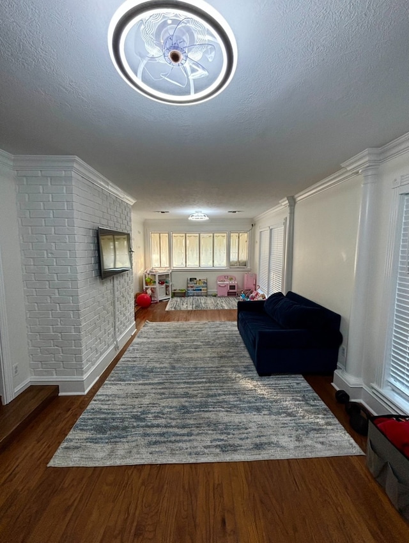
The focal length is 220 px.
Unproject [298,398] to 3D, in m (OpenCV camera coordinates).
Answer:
(0.96, 1.30, 2.25)

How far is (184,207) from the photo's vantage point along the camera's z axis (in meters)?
4.68

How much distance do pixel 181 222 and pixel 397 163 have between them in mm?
5652

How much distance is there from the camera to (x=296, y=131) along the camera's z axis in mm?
1586

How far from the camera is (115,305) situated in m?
3.20

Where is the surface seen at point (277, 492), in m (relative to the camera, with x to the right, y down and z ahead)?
(0.47, 1.40, 1.40)

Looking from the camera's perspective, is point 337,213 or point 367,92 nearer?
point 367,92

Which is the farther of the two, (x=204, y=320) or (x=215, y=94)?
(x=204, y=320)

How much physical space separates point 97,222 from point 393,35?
2.75 metres

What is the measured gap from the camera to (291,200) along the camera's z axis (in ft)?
12.7

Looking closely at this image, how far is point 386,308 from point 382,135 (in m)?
1.43

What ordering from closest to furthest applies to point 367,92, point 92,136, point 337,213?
point 367,92 → point 92,136 → point 337,213

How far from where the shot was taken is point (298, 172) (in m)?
2.51

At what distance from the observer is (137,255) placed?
605 centimetres

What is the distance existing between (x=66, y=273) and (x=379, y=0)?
2674mm

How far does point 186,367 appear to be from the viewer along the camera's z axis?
9.29 ft

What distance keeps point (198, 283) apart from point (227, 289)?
96 cm

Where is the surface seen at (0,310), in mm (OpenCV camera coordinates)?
(-1834, 353, 1972)

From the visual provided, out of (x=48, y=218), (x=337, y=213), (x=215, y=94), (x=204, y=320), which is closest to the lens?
(x=215, y=94)

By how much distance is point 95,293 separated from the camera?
8.59 feet

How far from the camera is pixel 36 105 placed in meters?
1.31

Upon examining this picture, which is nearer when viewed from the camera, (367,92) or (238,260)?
(367,92)

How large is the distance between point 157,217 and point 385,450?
20.8 feet
